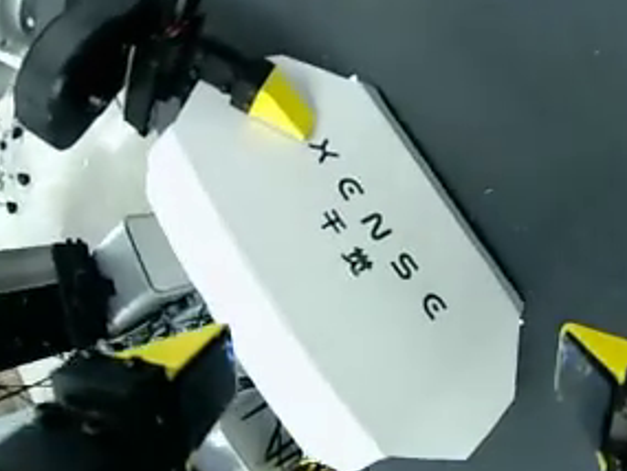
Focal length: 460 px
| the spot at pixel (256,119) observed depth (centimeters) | 26.2 |
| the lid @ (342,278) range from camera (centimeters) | 24.0 |
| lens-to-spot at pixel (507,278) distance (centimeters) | 31.0 |
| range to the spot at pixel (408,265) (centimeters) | 26.4 |
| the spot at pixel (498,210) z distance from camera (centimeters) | 30.9 |
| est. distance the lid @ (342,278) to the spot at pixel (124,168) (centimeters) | 158.4 |
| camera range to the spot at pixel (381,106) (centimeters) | 32.5 |
